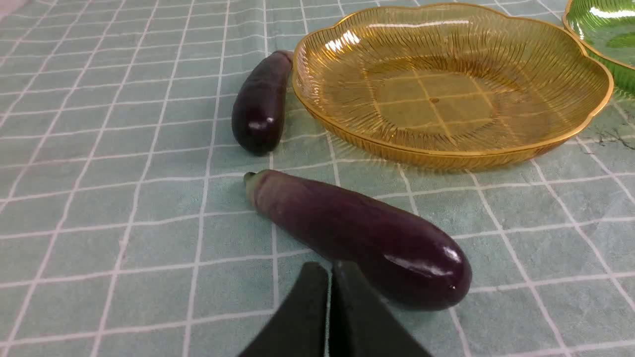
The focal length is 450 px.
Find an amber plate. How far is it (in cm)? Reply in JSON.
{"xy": [453, 86], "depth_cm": 41.1}
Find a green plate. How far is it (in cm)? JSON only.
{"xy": [598, 20], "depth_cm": 44.3}
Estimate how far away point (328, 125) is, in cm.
32.9
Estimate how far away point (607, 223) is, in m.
0.28
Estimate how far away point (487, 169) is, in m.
0.32
